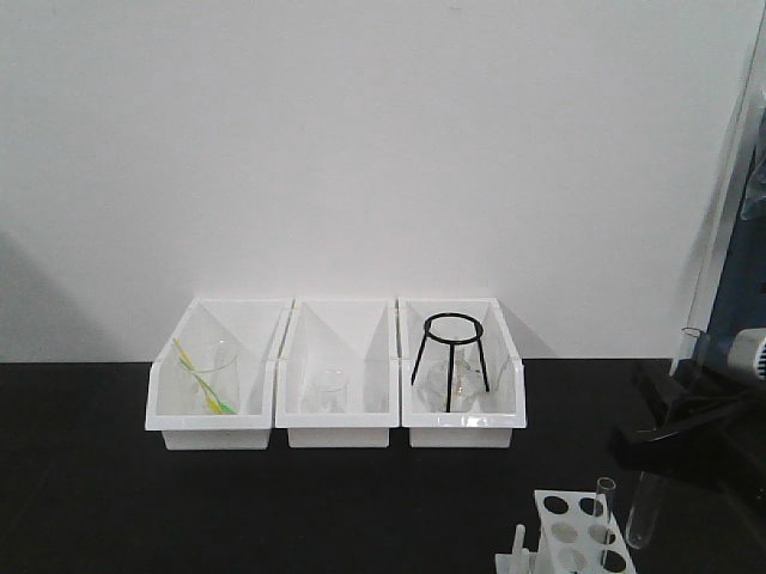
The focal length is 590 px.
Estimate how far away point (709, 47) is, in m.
0.769
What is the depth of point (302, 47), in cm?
76.7
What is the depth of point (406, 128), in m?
0.811
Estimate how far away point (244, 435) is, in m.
0.753
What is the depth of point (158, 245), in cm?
88.0
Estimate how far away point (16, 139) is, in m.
0.805
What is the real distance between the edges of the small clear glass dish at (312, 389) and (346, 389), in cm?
5.0
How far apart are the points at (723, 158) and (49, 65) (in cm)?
92.4
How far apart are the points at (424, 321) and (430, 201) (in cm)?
18.7
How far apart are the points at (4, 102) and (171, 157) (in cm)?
22.1
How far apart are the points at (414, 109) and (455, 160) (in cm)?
9.2
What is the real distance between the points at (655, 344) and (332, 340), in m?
0.525
